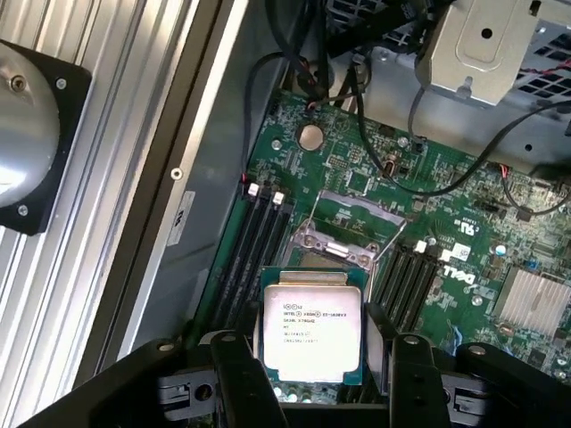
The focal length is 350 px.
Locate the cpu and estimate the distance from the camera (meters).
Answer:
[313,321], 0.144 meters

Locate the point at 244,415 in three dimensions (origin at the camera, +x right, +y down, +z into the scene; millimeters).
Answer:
(-8, 40, 71)

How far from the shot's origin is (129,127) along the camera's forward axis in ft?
1.04

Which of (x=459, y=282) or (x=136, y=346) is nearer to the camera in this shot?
(x=136, y=346)

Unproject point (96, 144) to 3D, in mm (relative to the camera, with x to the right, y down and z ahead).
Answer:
(-172, -68, 319)

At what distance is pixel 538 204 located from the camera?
274 millimetres

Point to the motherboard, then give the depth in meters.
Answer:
[447, 205], 0.279 meters

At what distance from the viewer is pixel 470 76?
0.20 metres

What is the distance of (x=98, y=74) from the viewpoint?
1.035ft

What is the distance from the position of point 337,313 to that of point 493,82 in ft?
0.52

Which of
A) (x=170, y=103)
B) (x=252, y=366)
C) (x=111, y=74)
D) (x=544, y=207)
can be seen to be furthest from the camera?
(x=111, y=74)

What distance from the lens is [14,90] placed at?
0.928ft

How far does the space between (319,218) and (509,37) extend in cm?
16.8

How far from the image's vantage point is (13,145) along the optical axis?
279mm

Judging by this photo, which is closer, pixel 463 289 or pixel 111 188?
pixel 463 289

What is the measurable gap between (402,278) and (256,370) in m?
0.22

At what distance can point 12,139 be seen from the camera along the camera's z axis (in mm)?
277

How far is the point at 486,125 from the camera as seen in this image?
28.8cm

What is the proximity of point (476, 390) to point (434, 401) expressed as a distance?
3.0 cm
